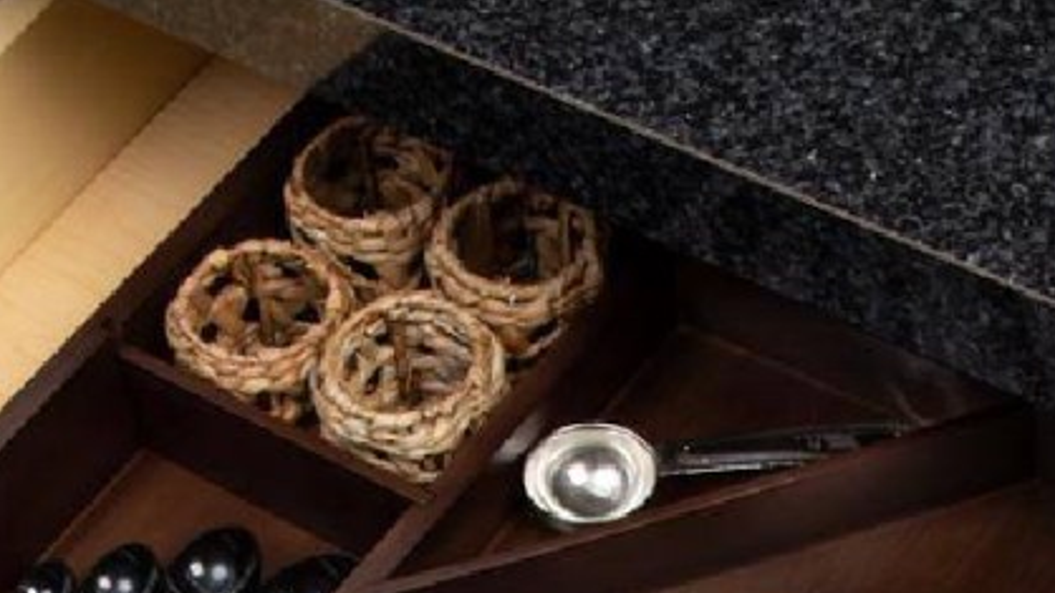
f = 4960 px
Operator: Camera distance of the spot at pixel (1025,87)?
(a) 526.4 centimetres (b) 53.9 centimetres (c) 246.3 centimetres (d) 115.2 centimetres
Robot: d
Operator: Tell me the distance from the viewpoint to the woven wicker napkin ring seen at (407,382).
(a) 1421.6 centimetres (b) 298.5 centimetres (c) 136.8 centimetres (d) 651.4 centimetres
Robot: c
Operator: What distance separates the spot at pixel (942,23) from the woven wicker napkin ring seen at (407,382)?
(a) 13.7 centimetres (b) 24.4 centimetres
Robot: b
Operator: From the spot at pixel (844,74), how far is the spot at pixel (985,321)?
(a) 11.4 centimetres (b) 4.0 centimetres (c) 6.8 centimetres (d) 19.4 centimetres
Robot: c
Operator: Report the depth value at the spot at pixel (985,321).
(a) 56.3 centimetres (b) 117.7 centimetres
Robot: b
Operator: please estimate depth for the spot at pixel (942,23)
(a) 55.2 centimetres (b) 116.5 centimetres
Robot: b
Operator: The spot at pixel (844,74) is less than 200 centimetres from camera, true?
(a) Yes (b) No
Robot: a
